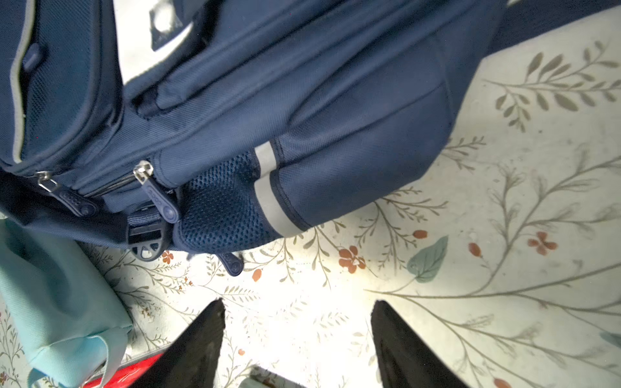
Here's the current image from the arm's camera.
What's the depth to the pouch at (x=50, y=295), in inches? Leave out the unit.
7.2
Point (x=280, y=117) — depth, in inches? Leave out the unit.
4.1
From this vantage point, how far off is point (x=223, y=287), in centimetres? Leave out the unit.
19.3
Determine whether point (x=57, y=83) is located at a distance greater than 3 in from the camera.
yes
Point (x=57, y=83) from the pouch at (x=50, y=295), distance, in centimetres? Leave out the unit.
16.4
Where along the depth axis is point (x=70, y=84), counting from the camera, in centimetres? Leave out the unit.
13.0
